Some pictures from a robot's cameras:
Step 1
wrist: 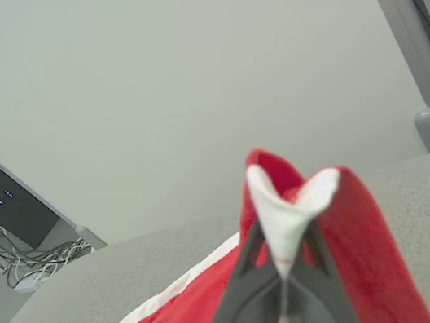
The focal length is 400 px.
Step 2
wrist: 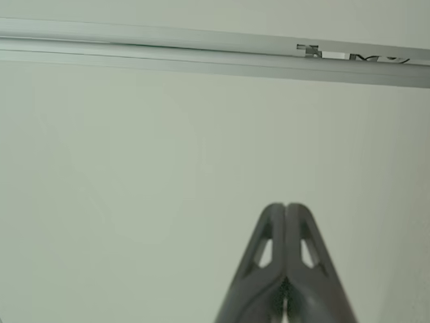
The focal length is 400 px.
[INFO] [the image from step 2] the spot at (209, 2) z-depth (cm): 65.3
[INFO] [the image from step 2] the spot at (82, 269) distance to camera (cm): 102.5
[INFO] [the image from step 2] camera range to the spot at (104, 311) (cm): 110.1
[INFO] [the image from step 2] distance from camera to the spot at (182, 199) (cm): 85.9
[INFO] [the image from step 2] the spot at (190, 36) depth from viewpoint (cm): 68.7
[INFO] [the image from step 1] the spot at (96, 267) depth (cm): 57.5
